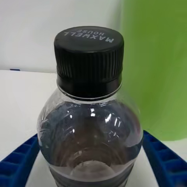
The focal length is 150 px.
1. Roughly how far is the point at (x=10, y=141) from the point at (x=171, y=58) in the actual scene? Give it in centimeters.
approx 24.6 centimeters
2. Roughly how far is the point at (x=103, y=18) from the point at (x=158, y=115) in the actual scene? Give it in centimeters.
approx 20.3 centimeters
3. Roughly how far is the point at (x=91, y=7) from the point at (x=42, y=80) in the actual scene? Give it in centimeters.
approx 18.9 centimeters
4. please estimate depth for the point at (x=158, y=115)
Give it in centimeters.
It's about 20.3 centimeters away.
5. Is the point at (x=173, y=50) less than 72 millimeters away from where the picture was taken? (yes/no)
no
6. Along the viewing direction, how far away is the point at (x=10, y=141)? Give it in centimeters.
The point at (x=10, y=141) sits about 23.3 centimeters away.
